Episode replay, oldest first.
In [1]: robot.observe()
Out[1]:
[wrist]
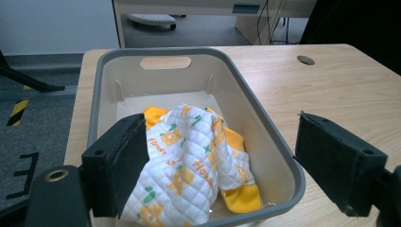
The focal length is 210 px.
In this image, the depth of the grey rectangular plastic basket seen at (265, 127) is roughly 24 centimetres.
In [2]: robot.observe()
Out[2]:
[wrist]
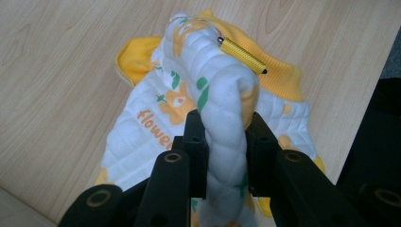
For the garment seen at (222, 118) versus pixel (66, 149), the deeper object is pixel (66, 149).
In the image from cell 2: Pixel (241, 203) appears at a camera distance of 8 centimetres.
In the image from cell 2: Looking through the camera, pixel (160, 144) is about 11 centimetres away.
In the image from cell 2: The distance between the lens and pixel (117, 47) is 25 centimetres.
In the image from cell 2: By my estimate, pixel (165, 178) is 6 centimetres from the camera.
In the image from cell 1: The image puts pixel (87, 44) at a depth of 137 centimetres.
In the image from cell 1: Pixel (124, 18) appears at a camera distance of 197 centimetres.
